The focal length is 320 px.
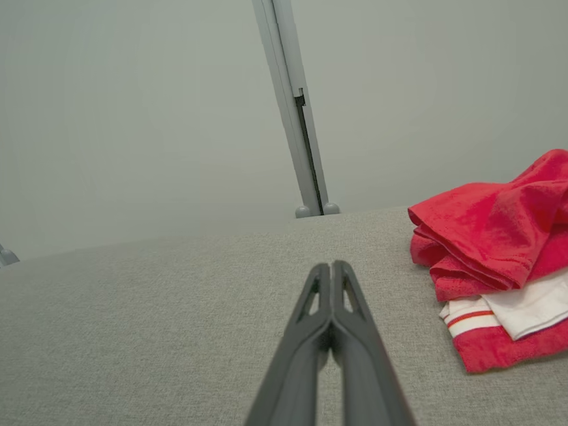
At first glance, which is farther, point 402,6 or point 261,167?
point 261,167

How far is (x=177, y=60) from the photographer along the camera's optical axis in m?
0.708

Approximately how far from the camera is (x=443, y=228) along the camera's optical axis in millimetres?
238

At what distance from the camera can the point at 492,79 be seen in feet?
1.918

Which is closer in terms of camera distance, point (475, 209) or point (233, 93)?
point (475, 209)

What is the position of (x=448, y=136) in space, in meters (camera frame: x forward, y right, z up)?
(0.658, 0.354, 0.167)

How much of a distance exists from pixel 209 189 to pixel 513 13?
746 mm

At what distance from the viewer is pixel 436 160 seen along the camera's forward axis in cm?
68.9

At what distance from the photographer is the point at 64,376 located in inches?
11.39

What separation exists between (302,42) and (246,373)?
61.2 centimetres

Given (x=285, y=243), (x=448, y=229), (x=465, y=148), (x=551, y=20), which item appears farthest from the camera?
(x=465, y=148)

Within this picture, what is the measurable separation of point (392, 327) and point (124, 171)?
0.830 m

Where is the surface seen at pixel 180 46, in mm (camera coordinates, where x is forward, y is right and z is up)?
(692, -211, 343)

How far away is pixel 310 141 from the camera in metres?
0.737

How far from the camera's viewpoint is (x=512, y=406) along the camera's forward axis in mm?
164

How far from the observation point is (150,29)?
0.687 meters

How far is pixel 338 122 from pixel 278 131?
137 millimetres

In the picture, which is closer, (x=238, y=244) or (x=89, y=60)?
(x=238, y=244)

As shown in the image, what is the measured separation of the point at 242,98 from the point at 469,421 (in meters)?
0.691

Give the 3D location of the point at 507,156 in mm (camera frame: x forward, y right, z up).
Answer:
(646, 487, 124)

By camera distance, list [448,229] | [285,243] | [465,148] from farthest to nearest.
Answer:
1. [465,148]
2. [285,243]
3. [448,229]

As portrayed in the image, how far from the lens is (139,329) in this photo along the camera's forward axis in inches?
12.45

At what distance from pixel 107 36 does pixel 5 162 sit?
0.492 meters
